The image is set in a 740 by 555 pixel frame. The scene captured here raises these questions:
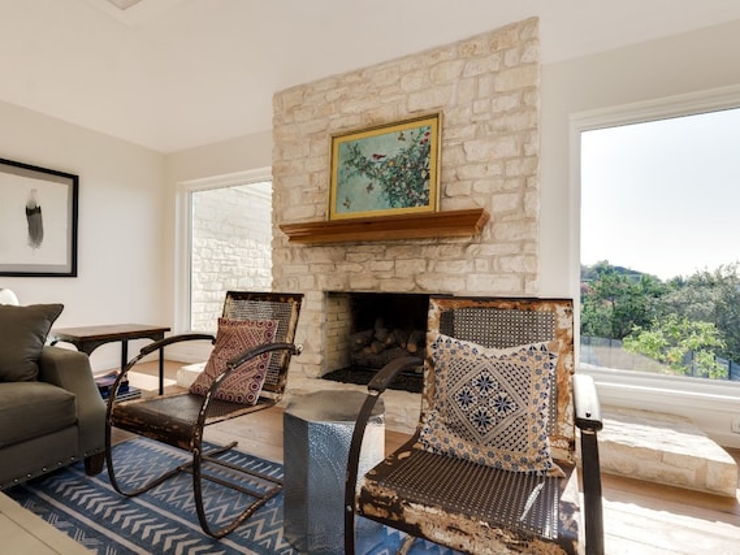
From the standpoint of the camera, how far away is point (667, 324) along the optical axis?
285 cm

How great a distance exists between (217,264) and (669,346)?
422cm

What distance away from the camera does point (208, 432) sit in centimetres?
277

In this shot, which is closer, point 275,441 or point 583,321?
point 275,441

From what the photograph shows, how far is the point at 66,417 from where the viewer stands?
194cm

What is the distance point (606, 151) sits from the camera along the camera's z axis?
9.90ft

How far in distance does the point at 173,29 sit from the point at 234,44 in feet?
1.58

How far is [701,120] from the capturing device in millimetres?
2767

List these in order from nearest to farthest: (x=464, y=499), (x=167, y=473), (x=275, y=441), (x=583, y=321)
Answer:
(x=464, y=499)
(x=167, y=473)
(x=275, y=441)
(x=583, y=321)

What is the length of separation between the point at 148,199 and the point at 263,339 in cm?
354

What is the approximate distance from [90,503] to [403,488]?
1.50 m

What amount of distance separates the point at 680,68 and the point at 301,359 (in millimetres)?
3306

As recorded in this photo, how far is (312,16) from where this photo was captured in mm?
2958

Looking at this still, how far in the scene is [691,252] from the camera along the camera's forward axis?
279cm

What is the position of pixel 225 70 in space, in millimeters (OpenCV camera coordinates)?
(-1258, -1797, 3618)

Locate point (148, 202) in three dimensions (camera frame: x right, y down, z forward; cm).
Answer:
(-255, -87, 476)

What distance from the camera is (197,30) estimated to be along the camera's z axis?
10.6 ft

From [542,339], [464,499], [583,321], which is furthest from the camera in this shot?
[583,321]

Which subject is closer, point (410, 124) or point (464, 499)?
point (464, 499)

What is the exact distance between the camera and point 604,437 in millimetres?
2319

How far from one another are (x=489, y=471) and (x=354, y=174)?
2490 mm

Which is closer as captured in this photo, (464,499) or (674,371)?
(464,499)

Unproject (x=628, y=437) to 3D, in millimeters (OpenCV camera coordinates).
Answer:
(1395, 864, 2330)
